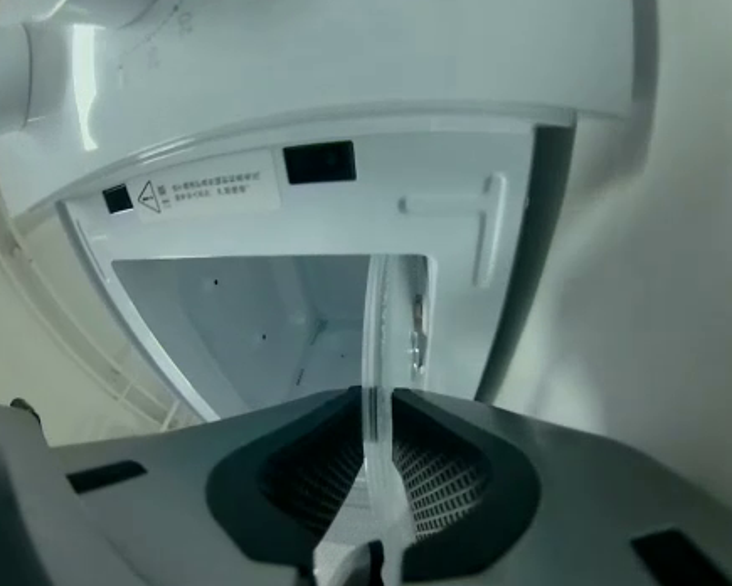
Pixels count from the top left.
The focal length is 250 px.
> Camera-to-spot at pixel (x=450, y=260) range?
3.4 inches
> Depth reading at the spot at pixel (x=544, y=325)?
3.8 inches
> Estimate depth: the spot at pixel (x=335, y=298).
17.6 inches
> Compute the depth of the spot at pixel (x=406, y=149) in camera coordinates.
2.6 inches
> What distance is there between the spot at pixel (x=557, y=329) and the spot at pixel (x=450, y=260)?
2.1 inches
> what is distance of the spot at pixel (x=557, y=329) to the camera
3.4 inches
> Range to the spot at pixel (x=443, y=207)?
2.9 inches
